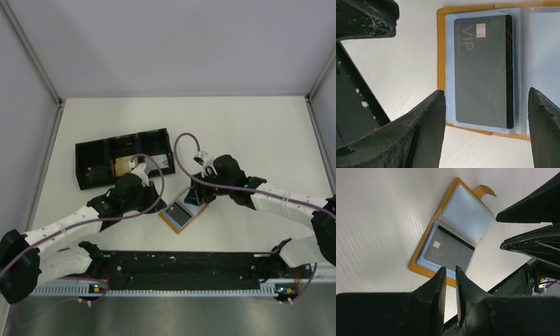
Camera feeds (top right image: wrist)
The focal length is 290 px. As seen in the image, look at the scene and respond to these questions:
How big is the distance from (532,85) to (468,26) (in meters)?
0.07

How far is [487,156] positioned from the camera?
0.812 feet

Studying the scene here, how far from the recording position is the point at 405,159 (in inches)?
3.21

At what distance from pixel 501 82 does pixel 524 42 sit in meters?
0.04

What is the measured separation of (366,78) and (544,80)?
8.26 inches

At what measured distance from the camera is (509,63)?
0.21m

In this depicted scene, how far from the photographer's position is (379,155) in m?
0.07

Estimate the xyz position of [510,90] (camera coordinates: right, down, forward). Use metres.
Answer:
(0.046, 0.005, 0.212)

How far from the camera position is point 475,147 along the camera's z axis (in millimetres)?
254

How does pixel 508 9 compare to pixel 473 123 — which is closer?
pixel 508 9

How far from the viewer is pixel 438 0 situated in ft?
0.86

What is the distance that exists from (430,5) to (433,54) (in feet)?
0.14

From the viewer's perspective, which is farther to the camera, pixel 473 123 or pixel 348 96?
pixel 348 96

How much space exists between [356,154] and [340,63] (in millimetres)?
305

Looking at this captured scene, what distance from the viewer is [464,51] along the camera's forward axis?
0.787 feet

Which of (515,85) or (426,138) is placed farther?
(515,85)

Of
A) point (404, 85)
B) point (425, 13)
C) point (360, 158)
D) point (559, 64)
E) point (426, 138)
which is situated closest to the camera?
point (360, 158)

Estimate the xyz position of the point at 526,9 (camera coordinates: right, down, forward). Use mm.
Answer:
(58, -55, 208)

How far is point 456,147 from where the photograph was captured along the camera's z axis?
0.27 meters

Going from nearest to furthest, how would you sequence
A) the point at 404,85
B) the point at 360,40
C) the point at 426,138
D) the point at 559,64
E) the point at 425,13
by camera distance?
the point at 426,138, the point at 559,64, the point at 425,13, the point at 404,85, the point at 360,40

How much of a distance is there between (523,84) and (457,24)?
76mm

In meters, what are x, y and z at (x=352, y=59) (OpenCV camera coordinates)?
(-0.106, -0.028, 0.349)

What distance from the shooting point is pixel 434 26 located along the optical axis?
10.50 inches
